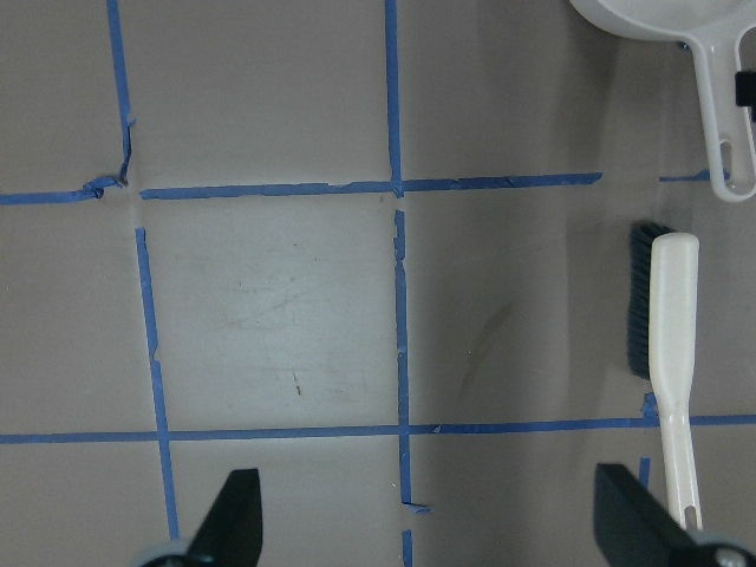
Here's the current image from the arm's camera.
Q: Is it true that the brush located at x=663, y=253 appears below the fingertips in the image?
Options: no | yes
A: no
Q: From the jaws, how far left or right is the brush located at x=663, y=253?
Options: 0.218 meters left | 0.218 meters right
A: 0.218 meters right
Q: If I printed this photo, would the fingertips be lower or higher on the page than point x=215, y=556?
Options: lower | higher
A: higher
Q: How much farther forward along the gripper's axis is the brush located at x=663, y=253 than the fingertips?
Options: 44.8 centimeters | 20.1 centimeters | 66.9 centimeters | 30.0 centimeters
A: 30.0 centimeters
